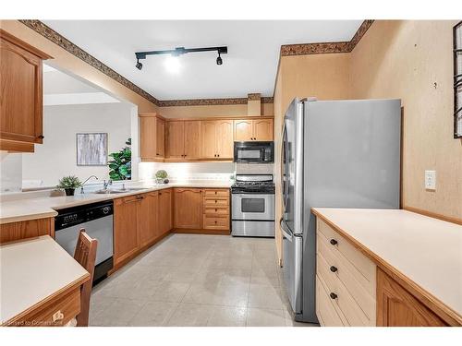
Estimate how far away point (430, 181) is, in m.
1.342
